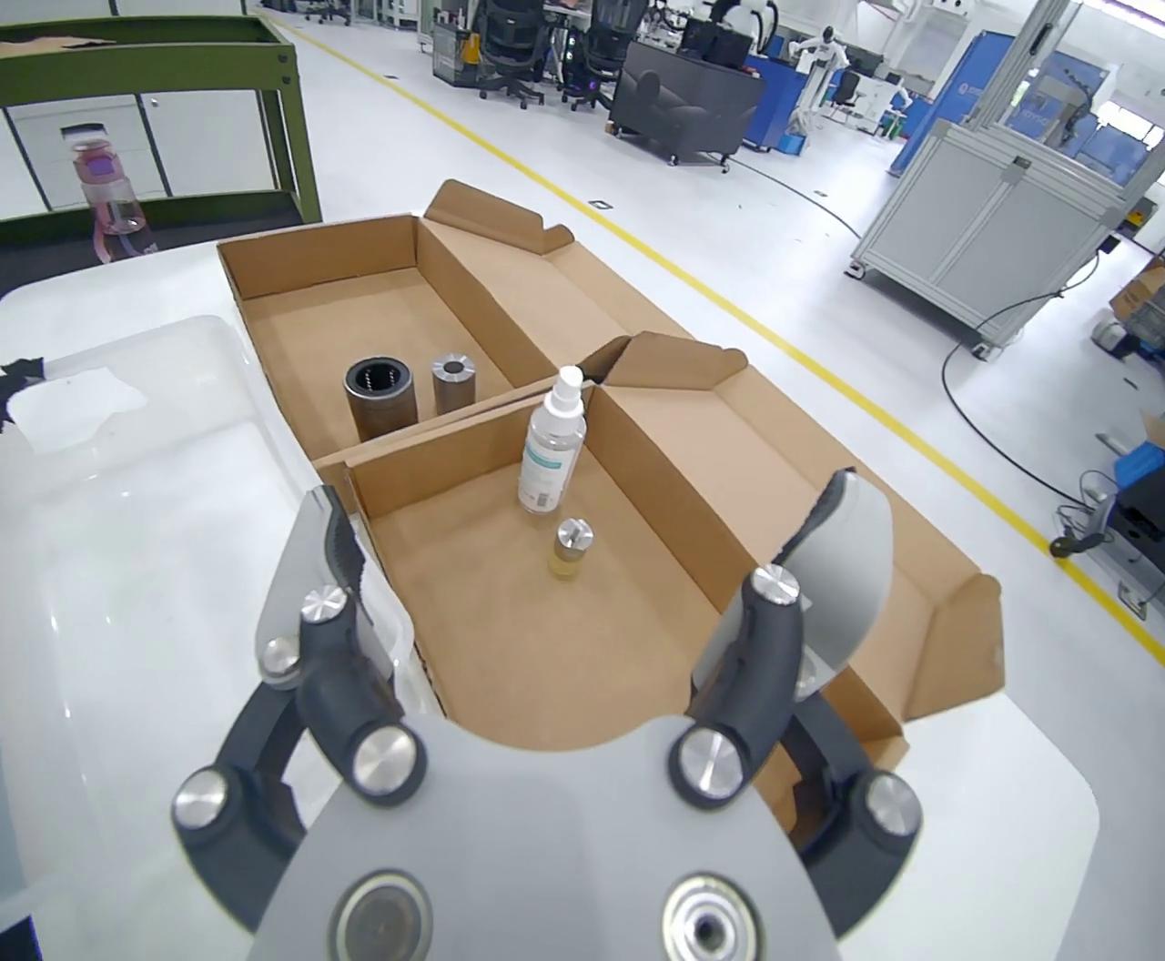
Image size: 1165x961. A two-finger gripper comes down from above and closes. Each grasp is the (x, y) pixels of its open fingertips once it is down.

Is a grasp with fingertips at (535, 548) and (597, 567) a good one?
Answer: Yes

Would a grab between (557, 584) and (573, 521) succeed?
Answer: No

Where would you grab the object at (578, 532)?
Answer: [[540, 541], [596, 563]]

